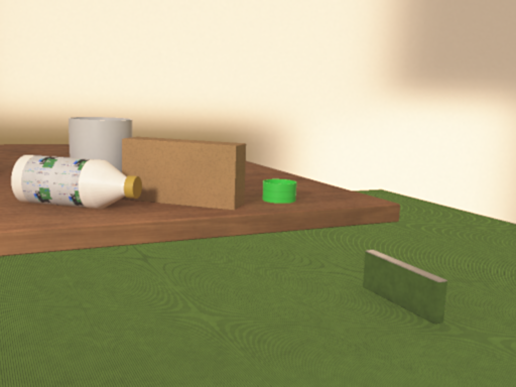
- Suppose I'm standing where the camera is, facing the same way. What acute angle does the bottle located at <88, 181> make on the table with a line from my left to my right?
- 13°
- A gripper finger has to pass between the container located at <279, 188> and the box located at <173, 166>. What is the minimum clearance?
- 46 mm
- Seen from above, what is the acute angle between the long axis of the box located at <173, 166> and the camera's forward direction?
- 74°
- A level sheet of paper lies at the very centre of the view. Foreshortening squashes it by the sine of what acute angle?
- 10°
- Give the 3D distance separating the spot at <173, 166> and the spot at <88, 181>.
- 128 mm
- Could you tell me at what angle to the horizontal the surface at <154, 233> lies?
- 90°
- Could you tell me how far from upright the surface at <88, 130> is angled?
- 1°
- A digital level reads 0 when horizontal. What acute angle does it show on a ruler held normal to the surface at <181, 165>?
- 0°
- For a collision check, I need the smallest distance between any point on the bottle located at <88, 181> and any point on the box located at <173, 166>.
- 36 mm
